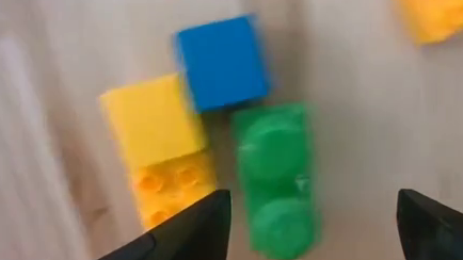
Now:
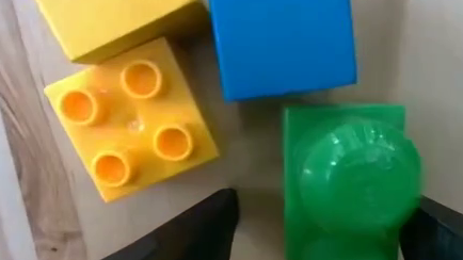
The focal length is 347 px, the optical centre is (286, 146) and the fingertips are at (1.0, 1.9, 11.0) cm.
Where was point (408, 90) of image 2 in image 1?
[315, 90]
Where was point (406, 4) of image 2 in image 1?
[307, 37]
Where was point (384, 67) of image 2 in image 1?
[297, 77]
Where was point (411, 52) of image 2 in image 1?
[313, 66]
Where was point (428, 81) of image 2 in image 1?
[326, 83]
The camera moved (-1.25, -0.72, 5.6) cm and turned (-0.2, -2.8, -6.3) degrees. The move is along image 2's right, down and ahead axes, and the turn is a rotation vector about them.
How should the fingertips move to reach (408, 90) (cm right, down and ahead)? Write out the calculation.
In image 1: (315, 90)
Lens distortion: small
With the camera's turn undone = (315, 90) rotated by (0.2, 2.8, 6.3) degrees = (338, 93)
Parallax in x = 338 - 408 = -70 px
Pixels from centre = 338 - 286 = 52 px
Depth = (focal length · move right - pixels from centre · move ahead) / parallax = (347 · (-1.25) - 52 · 5.6) / (-70) = (-433.75 - 291.2) / (-70) = -724.95 / (-70) = 10.4 cm
Right of the camera = (x - centre x) · depth / focal length = (408 - 286) · 10.4 / 347 = 3.7 cm
Down from the camera = (y - centre y) · depth / focal length = (90 - 146) · 10.4 / 347 = -1.7 cm
Offset = (right, down, depth) - fingertips = (3.7, -1.7, 10.4) - (1.0, 1.9, 11.0) = (2.7, -3.6, -0.6) cm
Would closing now pinch that exact spot? no
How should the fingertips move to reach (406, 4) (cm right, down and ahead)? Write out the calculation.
In image 1: (307, 37)
Lens distortion: small
With the camera's turn undone = (307, 37) rotated by (0.2, 2.8, 6.3) degrees = (336, 39)
Parallax in x = 336 - 406 = -70 px
Pixels from centre = 336 - 286 = 50 px
Depth = (focal length · move right - pixels from centre · move ahead) / parallax = (347 · (-1.25) - 50 · 5.6) / (-70) = (-433.75 - 280) / (-70) = -713.75 / (-70) = 10.2 cm
Right of the camera = (x - centre x) · depth / focal length = (406 - 286) · 10.2 / 347 = 3.5 cm
Down from the camera = (y - centre y) · depth / focal length = (4 - 146) · 10.2 / 347 = -4.2 cm
Offset = (right, down, depth) - fingertips = (3.5, -4.2, 10.2) - (1.0, 1.9, 11.0) = (2.5, -6.1, -0.8) cm
Would closing now pinch that exact spot? no
